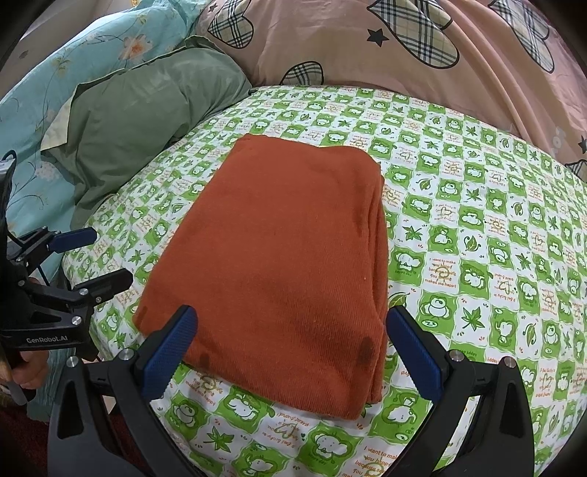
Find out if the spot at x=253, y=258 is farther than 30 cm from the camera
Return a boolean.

false

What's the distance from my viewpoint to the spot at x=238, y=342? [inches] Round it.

6 in

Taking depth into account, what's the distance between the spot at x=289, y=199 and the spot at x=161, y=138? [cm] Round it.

41 cm

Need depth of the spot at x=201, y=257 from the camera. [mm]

199 mm

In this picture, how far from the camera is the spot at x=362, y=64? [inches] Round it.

14 in

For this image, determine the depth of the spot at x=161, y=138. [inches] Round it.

17 in

